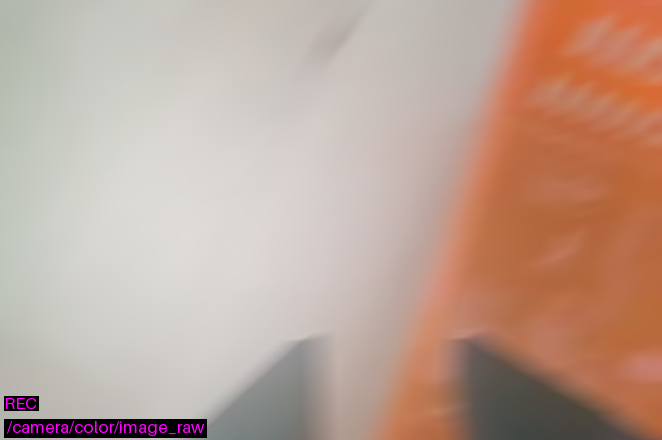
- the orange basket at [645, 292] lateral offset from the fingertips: right by 85 millimeters
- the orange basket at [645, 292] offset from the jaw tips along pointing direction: 80 millimeters
